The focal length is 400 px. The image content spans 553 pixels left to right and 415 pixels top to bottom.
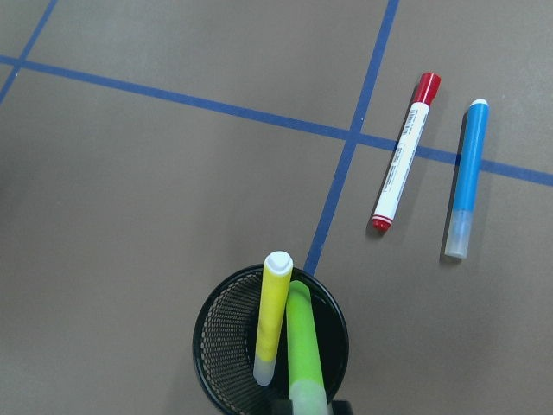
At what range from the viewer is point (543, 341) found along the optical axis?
0.941 ft

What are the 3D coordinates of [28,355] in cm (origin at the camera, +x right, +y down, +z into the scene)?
(-23.1, 13.9, 36.8)

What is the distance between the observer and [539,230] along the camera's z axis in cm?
30.9

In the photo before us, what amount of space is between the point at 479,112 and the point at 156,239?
12.03 inches

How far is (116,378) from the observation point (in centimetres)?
34.5

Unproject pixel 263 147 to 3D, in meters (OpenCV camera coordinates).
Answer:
(-0.013, -0.056, 0.380)

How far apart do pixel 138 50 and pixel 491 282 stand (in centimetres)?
42.1

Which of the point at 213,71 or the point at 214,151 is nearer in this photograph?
the point at 214,151

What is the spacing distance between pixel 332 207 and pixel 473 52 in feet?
0.634

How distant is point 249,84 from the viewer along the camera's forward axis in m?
0.404

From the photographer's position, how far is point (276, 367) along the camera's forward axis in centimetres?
26.6

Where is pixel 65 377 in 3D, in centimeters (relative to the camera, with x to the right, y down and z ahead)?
(-18.9, 15.3, 35.5)

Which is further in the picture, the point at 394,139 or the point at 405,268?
the point at 394,139

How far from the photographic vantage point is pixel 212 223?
0.368m

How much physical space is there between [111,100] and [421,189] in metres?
0.334

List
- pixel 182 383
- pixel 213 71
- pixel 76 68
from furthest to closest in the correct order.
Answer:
1. pixel 76 68
2. pixel 213 71
3. pixel 182 383

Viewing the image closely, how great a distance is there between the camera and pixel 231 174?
379mm

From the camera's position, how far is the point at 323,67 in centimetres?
39.1

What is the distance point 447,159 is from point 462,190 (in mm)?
36

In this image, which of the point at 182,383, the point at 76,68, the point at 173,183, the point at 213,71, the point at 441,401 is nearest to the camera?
the point at 441,401

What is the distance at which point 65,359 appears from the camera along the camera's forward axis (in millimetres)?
359
